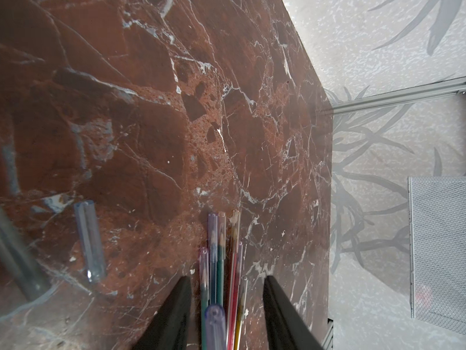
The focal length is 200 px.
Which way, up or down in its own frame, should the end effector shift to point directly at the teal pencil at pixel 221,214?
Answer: down
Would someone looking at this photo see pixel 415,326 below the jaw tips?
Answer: yes
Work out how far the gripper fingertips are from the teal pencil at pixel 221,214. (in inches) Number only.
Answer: 4.7
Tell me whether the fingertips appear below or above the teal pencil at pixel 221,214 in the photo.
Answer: below
